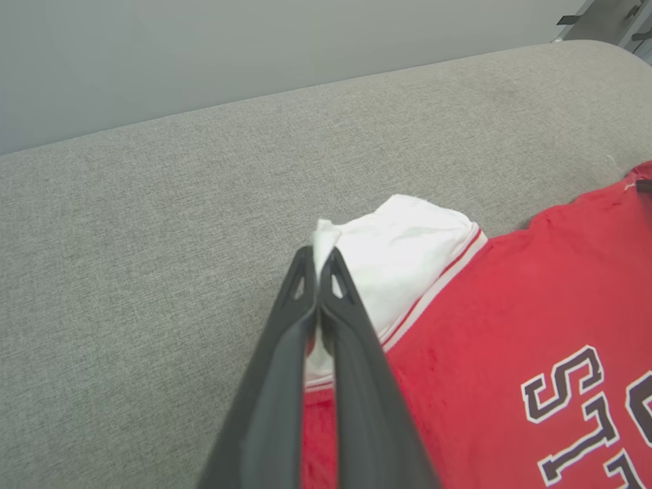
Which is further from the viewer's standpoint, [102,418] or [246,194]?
[246,194]

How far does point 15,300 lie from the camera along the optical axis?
6.32 inches

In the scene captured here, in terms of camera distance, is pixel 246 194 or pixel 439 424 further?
pixel 246 194

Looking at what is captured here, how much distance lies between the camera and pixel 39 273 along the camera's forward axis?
6.64 inches

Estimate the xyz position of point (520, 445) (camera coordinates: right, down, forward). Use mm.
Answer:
(97, 100, 169)

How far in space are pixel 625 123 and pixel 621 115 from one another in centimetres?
1.3

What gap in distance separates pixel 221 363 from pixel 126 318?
0.056 metres

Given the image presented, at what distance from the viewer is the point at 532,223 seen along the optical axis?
242 mm

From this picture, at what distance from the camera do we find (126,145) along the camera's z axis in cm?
22.2

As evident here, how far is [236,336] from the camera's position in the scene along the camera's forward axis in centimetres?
17.4

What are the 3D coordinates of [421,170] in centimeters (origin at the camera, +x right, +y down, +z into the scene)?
(7.2, -5.6, 25.2)

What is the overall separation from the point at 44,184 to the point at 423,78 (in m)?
0.329

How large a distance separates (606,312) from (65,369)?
0.309 metres

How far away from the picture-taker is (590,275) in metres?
0.225

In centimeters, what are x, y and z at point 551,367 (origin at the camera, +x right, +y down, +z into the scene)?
(12.4, 6.8, 18.9)

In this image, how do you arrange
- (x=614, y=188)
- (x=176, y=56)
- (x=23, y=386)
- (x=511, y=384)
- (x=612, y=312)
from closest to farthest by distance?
(x=23, y=386) < (x=511, y=384) < (x=612, y=312) < (x=614, y=188) < (x=176, y=56)

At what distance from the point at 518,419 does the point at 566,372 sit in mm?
43

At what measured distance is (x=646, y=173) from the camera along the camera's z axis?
29.2 centimetres

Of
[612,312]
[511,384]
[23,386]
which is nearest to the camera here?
[23,386]

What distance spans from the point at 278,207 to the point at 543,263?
177 mm

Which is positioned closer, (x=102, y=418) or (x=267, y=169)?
(x=102, y=418)

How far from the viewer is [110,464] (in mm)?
141

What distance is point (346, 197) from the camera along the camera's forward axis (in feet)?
0.744
